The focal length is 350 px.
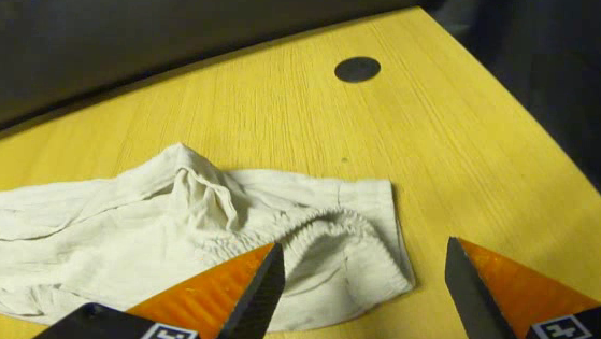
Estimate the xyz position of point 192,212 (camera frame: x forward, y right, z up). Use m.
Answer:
(0.228, -0.074, -0.035)

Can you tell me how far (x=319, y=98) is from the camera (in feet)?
1.237

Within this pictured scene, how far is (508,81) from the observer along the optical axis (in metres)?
0.620

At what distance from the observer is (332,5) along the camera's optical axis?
43.7 centimetres

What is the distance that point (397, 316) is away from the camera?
209mm

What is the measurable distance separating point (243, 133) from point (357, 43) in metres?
0.215

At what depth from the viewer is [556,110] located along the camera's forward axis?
587mm

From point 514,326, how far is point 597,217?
204mm

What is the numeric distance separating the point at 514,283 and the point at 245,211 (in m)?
0.179

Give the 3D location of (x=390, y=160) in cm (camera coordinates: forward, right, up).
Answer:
(29.6, 7.9, 0.7)

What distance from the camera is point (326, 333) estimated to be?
0.705 feet

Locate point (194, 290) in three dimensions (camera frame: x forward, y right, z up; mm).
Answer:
(115, -39, -51)

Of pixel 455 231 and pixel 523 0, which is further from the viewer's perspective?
pixel 523 0

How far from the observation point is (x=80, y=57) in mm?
428

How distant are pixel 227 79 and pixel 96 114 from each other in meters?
0.240

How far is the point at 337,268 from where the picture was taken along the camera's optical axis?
0.212m

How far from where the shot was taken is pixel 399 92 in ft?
1.154

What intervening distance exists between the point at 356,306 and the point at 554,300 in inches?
5.58

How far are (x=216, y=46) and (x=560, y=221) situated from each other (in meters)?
0.485

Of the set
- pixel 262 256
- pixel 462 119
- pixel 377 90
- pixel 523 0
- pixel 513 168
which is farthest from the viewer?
pixel 523 0

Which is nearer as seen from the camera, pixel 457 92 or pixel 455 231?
pixel 455 231

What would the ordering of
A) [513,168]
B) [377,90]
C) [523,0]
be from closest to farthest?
1. [513,168]
2. [377,90]
3. [523,0]
